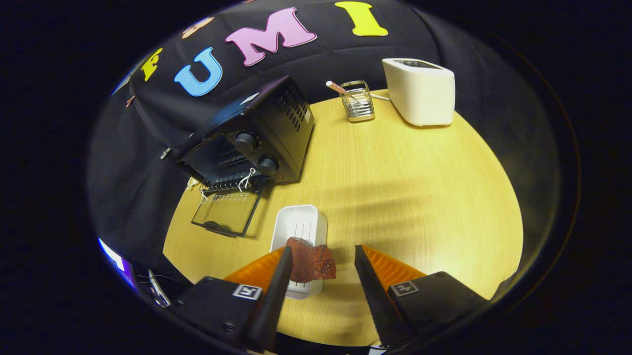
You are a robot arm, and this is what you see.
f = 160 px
**Question:** Is it the pale wood-grain bench @ 395,196 or point 333,179 that's farther from the camera?
**Answer:** point 333,179

**Question:** Is it point 429,201 or point 347,151 that's farther from the camera?
**Answer:** point 347,151

**Question:** Is it point 287,173 or point 325,132 that's farther from the camera?
**Answer:** point 325,132

**Question:** Is it point 205,98 or point 344,130 that's farther from the camera?
**Answer:** point 205,98

**Question:** Give the 3D distance separating the pale wood-grain bench @ 395,196 and point 325,132. (Unit: centimeters)
**Answer:** 28.4

**Question:** Estimate, in the real 3D scene, the distance from point 429,201 to point 344,130. (Unit: centimeters)
**Answer:** 29.4

**Question:** how far is point 347,151 from point 333,179 in real life
(Unit: centimeters)
**Answer:** 8.8

